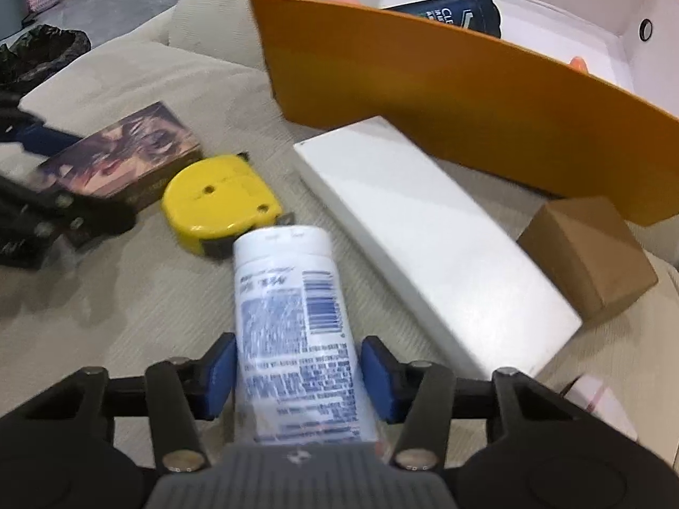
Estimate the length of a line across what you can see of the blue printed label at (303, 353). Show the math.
True size: about 3.6 cm
Edge pixels: (240, 355), (355, 352)
Size in the image = sqrt((355 - 240)^2 + (355 - 352)^2) = 115 px
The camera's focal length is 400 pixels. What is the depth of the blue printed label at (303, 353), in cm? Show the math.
Distance from the camera = focal length * true size / size in the image = 400 * 3.6 / 115 = 12.5 cm
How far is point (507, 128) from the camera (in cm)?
18.0
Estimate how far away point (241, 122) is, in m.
0.24
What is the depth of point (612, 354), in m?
0.16
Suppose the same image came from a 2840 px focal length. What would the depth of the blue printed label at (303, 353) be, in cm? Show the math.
Distance from the camera = focal length * true size / size in the image = 2840 * 3.6 / 115 = 88.9 cm
